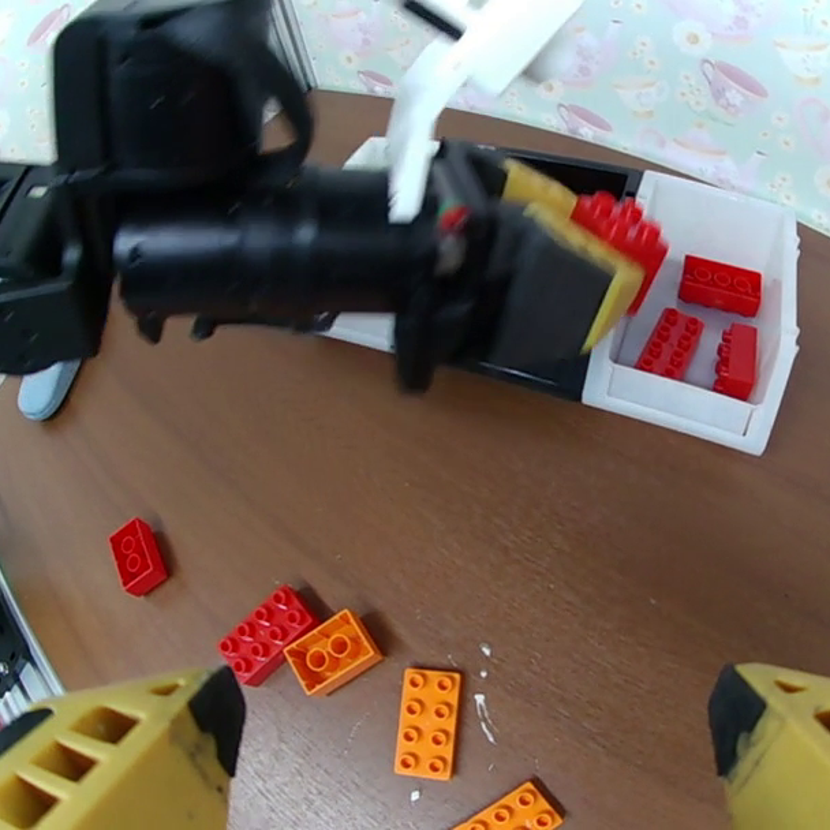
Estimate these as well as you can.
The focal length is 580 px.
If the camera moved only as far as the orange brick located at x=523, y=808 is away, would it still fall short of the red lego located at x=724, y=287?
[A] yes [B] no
[A] yes
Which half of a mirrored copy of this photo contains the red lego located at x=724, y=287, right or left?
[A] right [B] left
[B] left
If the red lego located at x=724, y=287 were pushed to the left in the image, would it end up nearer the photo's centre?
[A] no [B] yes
[B] yes
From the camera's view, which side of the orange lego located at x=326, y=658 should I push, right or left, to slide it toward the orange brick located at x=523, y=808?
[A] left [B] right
[A] left
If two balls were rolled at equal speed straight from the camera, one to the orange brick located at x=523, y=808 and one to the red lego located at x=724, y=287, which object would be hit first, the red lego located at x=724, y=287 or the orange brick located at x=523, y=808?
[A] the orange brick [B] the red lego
[A] the orange brick
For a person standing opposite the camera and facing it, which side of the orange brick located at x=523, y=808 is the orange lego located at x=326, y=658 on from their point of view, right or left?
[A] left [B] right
[B] right
